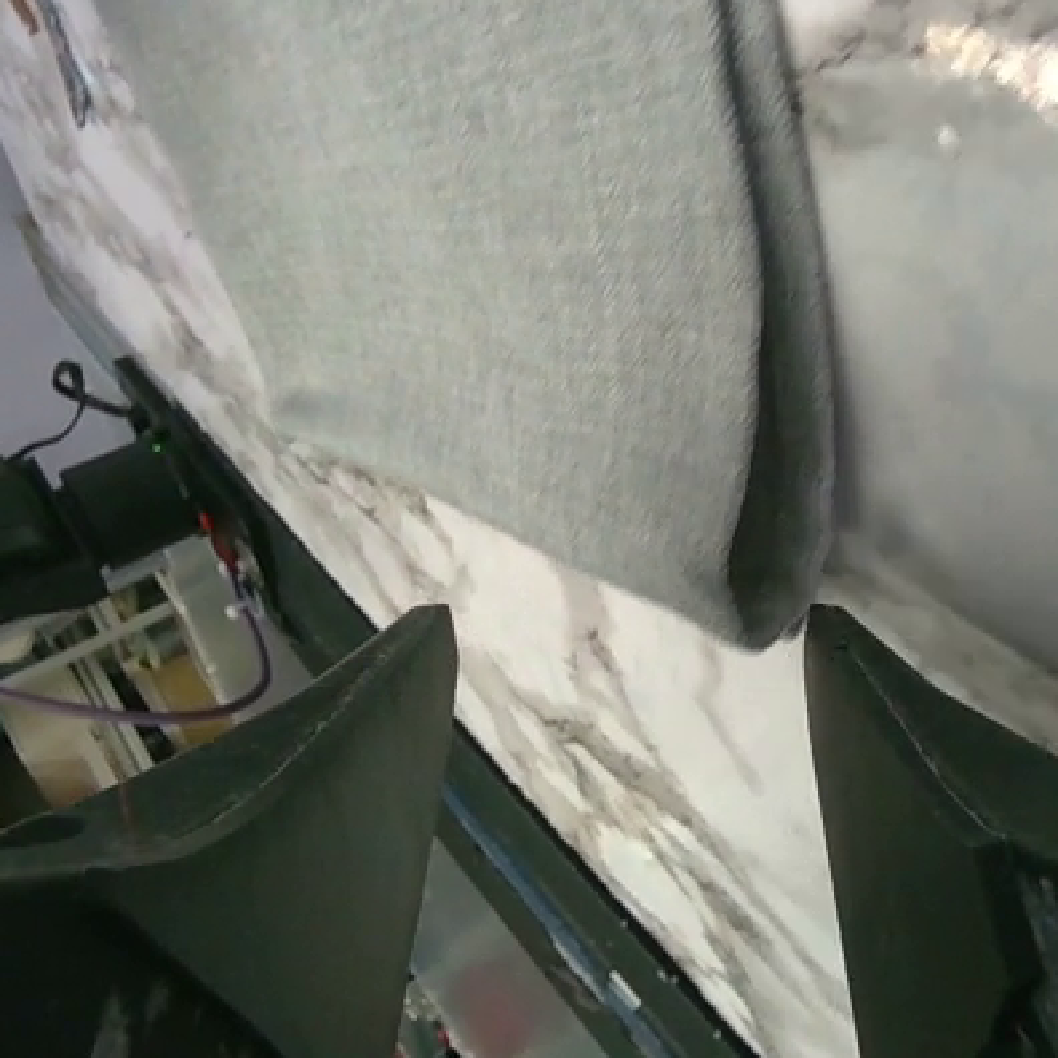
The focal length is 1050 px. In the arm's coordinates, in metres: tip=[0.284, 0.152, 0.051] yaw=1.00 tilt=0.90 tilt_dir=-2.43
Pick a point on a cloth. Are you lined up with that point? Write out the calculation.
Cloth: pixel (463, 92)
Going straight down, the gripper lands at: (795, 531)
Gap right in the image ≈ -0.084 m
Gap up in the image ≈ 0.049 m
Image right, in the arm's axes = (cos(yaw), sin(yaw)) = (cos(1.00), sin(1.00)) = (0.540, 0.841)
Image up, in the arm's axes = (-sin(yaw), cos(yaw)) = (-0.841, 0.540)
Move = gap right × image right + gap up × image up = -0.084 × (0.540, 0.841) + 0.049 × (-0.841, 0.540) = (-0.087, -0.044) m
New position = tip + move = (0.284, 0.152) + (-0.087, -0.044) = (0.197, 0.108) m
Length of the move = √((-0.087)² + (-0.044)²) = 0.097 m
Lined up (within 0.02 m)? 0.097 ≥ 0.02, so no
